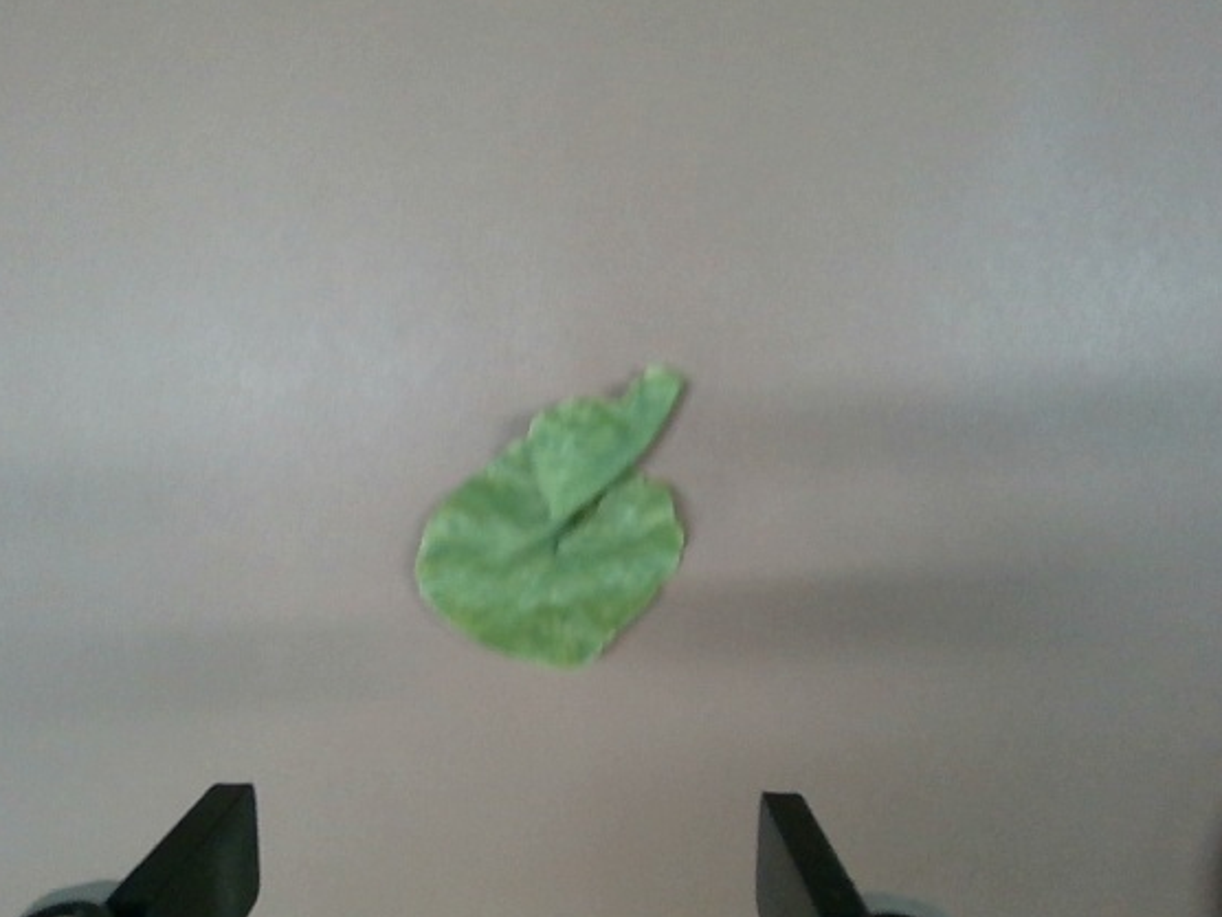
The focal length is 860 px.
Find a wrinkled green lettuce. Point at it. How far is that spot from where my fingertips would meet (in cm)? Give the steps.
Where the fingertips would meet: pixel (509, 833), depth ≈ 16.4 cm
Wrinkled green lettuce: pixel (559, 544), depth ≈ 37.5 cm
Forward = object depth − fingertip depth = 37.5 − 16.4 = 21.1 cm
Right of the fingertips ≈ 0.9 cm
Down from the fingertips ≈ -4.8 cm
Straight-line distance = √(forward² + right² + down²) = √(21.1² + 0.9² + (-4.8)²) = 21.7 cm
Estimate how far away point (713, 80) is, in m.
0.349
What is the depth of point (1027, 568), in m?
0.369
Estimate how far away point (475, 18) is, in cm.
35.0
